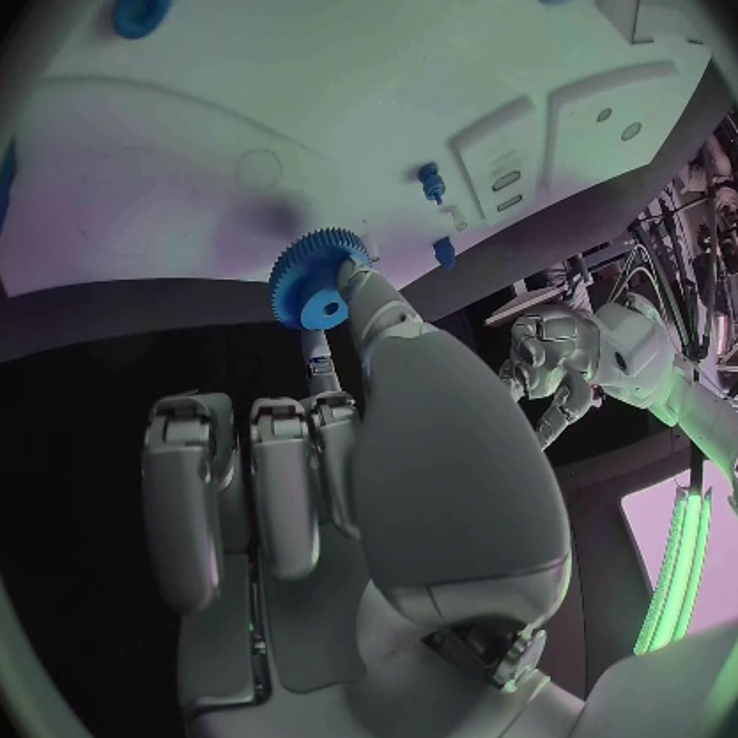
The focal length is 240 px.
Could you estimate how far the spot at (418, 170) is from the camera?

around 5.2 in

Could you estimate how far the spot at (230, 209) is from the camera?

around 4.3 in

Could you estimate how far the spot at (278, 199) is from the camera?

around 4.7 in

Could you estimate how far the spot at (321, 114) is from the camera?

around 3.1 in

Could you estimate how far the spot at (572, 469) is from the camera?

around 76.3 in

